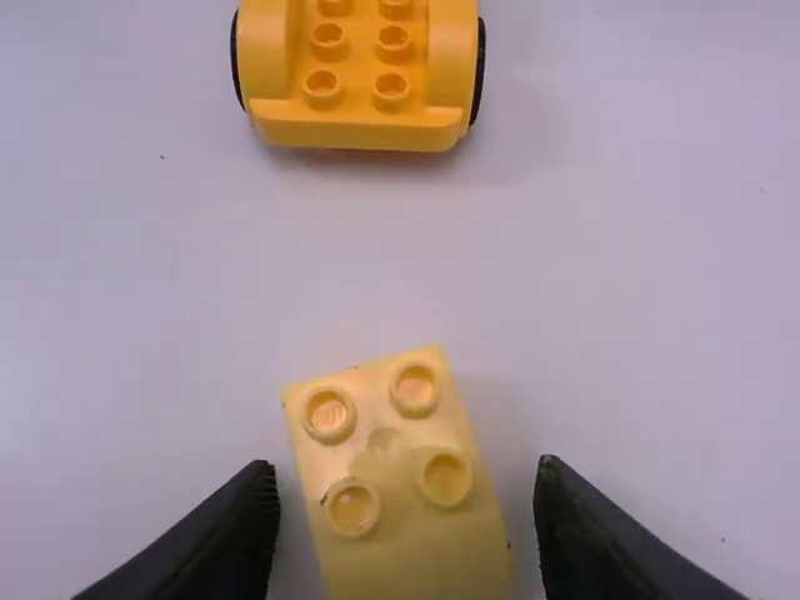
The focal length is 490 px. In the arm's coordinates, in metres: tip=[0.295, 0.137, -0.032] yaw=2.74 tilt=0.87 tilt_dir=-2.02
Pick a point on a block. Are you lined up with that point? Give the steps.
Block: at (406, 519)
Where the gripper would land if lowered vertically: (405, 485)
Offset right in the image ≈ 0.000 m
Offset up in the image ≈ -0.007 m
Image right, in the arm's axes = (cos(yaw), sin(yaw)) = (cos(2.74), sin(2.74)) = (-0.920, 0.391)
Image up, in the arm's axes = (-sin(yaw), cos(yaw)) = (-0.391, -0.920)
Move = offset right · image right + offset up · image up = 0.000 · (-0.920, 0.391) + (-0.007) · (-0.391, -0.920) = (0.003, 0.006) m
New position = tip + move = (0.295, 0.137) + (0.003, 0.006) = (0.298, 0.143) m
Distance to move = √(0.003² + 0.006²) = 0.007 m
Lined up (within 0.02 m)? 0.007 < 0.02, so yes
